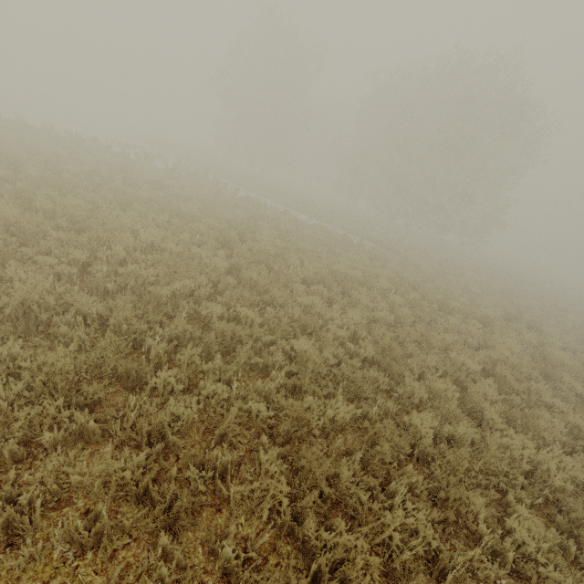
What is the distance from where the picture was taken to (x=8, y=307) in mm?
4012

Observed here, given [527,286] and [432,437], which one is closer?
[432,437]

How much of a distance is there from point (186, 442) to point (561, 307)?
1026 inches

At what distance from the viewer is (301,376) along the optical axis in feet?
16.3

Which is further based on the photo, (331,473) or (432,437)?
(432,437)

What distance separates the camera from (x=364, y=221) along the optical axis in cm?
2917

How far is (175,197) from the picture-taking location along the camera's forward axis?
1323cm

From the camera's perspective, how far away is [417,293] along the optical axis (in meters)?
12.0

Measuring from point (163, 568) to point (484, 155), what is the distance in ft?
111

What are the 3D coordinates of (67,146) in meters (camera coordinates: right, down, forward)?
(-12.25, -7.92, 15.90)

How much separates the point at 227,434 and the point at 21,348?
3.10 m

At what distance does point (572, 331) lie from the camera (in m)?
15.0

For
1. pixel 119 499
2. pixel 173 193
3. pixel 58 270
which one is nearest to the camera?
pixel 119 499

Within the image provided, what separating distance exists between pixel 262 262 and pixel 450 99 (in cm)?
2957

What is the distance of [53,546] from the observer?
8.04ft

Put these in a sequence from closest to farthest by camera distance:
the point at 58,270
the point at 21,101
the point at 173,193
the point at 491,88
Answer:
1. the point at 58,270
2. the point at 173,193
3. the point at 491,88
4. the point at 21,101

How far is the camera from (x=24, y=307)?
413 cm

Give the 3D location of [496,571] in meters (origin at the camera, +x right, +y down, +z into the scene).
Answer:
(2.19, 3.00, 3.13)

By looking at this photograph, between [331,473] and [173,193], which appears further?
[173,193]

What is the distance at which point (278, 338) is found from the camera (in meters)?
5.80
